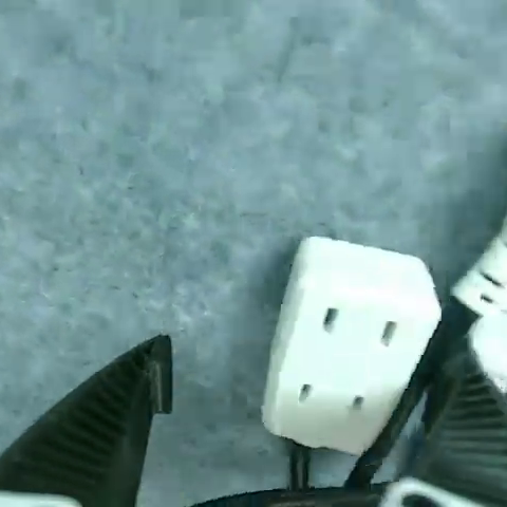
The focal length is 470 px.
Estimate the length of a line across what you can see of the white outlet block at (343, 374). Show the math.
Actual size ≈ 4.8 cm
Opposite edges: (324, 447), (377, 248)
Size in the image = √((377 - 324)² + (447 - 248)²) = 206 px
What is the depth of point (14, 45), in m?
0.107
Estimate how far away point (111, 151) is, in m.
0.112
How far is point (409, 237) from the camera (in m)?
0.105
